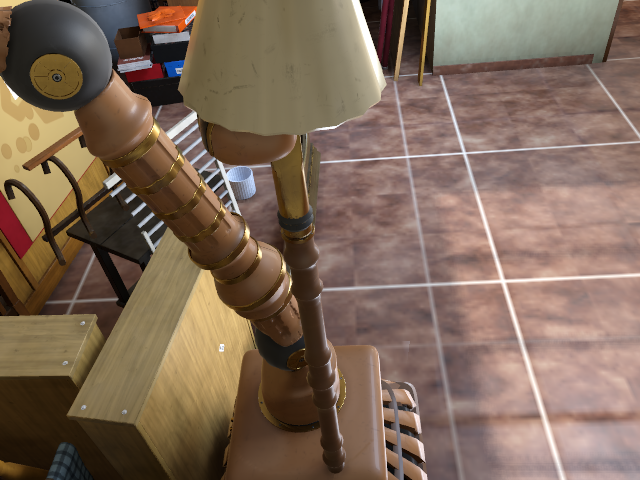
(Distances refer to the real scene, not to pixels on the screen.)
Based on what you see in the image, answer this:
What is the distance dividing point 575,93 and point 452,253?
1.697m

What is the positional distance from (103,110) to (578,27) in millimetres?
3733

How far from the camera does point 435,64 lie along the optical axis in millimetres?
3790

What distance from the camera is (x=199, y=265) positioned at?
897 mm

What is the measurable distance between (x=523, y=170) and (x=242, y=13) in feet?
9.154

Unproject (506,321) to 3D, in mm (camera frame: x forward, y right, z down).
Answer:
(2268, 773, 338)

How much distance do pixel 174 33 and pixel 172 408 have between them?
2862 millimetres

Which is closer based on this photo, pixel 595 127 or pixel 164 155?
pixel 164 155

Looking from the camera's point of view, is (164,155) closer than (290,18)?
No

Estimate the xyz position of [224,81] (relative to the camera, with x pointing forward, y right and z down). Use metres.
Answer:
(0.485, -0.085, -0.140)

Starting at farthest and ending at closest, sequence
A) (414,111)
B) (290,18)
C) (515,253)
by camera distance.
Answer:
(414,111), (515,253), (290,18)

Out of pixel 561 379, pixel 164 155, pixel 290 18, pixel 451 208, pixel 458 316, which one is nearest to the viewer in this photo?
pixel 290 18

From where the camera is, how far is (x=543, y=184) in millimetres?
2881

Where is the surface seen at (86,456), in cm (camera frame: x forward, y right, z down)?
(161.8, -69.0, 64.0)

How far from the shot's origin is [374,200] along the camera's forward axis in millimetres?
2912

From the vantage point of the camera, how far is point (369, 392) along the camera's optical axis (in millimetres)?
1295

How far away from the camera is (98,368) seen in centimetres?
130.5

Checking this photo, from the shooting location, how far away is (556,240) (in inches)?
101.48

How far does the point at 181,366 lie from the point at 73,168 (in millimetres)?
1716

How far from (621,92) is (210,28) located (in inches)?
144.41

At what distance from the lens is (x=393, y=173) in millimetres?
3067

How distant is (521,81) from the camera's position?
3674 millimetres

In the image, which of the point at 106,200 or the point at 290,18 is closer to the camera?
the point at 290,18
